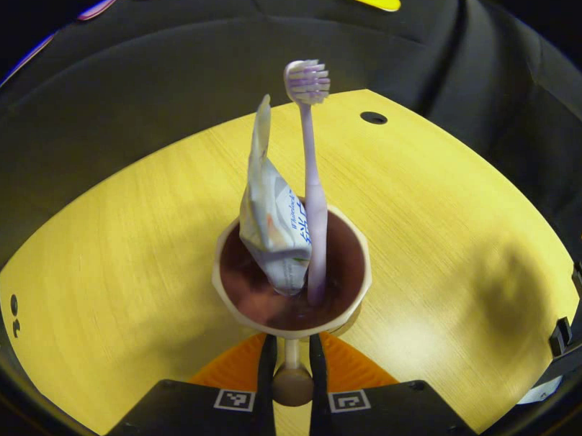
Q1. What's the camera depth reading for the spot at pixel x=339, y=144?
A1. The spot at pixel x=339, y=144 sits about 0.338m away.

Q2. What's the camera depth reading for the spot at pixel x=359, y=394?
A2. The spot at pixel x=359, y=394 sits about 0.058m away.

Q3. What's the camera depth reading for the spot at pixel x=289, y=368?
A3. The spot at pixel x=289, y=368 sits about 0.097m away.

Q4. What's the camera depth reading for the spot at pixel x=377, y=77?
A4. The spot at pixel x=377, y=77 sits about 0.422m away.

